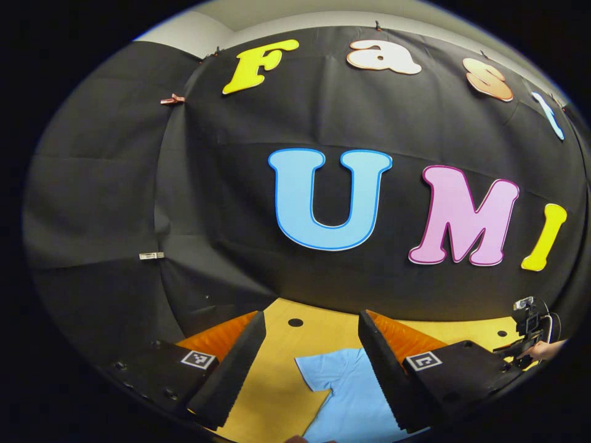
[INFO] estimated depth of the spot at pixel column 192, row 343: 8.5 cm
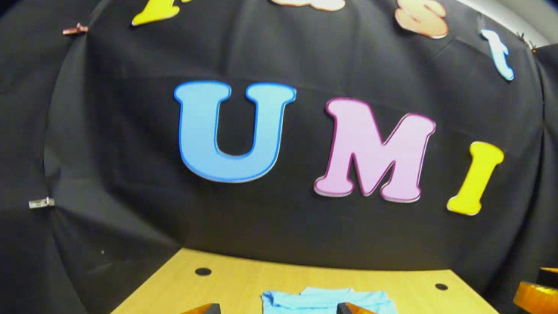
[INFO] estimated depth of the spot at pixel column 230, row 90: 63.1 cm
